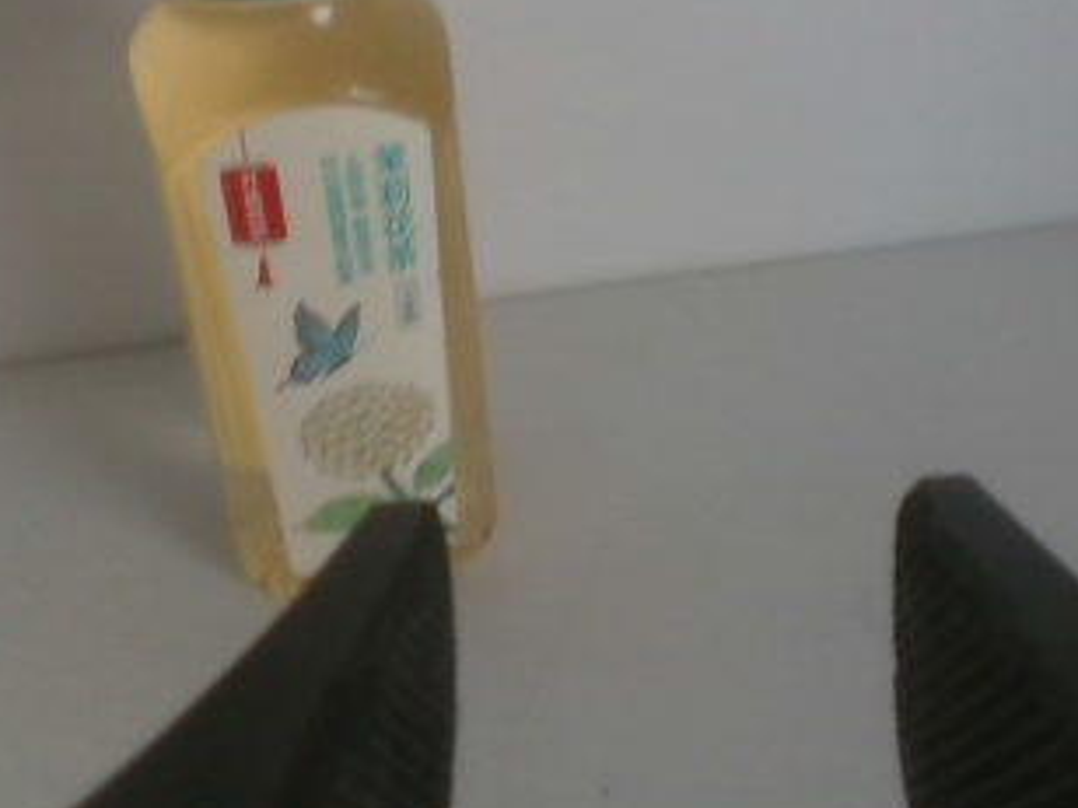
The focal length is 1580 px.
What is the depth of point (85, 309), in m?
0.445
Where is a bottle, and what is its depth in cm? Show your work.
Position in the image: (292, 47)
Endpoints: (149, 139), (451, 77)
Size in the image = sqrt((451 - 149)^2 + (139 - 77)^2) = 308 px
Real size ≈ 6.2 cm
Depth = focal length * real size / size in the image = 1580 * 6.2 / 308 = 31.8 cm
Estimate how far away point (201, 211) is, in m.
0.326
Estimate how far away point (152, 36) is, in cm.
31.6
